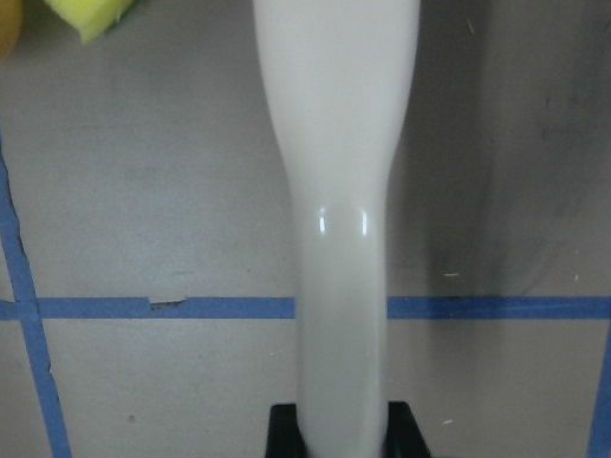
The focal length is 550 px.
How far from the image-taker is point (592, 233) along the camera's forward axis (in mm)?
205

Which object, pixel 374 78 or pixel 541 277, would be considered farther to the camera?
pixel 541 277

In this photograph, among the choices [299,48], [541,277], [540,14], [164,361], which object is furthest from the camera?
[164,361]

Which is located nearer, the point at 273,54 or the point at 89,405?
the point at 273,54

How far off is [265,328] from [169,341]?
0.043m

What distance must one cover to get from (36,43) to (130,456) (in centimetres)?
18.5

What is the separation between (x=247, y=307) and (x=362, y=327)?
0.321ft

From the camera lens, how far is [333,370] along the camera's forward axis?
13.6 cm

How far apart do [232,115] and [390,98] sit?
0.269 ft

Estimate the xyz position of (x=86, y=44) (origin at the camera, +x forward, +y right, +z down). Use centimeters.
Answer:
(19.8, -7.9, -6.7)

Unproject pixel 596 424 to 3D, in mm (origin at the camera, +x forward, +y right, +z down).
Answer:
(231, 122, 82)

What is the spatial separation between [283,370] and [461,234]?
0.308ft

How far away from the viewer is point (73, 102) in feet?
0.671

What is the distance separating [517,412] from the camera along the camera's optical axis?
23.2 centimetres

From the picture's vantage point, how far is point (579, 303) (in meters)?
0.214

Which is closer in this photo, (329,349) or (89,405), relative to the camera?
(329,349)

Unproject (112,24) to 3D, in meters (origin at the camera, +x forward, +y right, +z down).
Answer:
(0.195, -0.068, -0.073)

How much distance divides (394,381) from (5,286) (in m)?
0.171

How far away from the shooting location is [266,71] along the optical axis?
0.137 meters

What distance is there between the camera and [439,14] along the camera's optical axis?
0.185m

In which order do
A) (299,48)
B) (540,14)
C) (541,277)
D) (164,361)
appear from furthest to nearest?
(164,361)
(541,277)
(540,14)
(299,48)

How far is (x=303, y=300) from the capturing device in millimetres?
138

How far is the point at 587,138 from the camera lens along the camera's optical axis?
0.194 meters
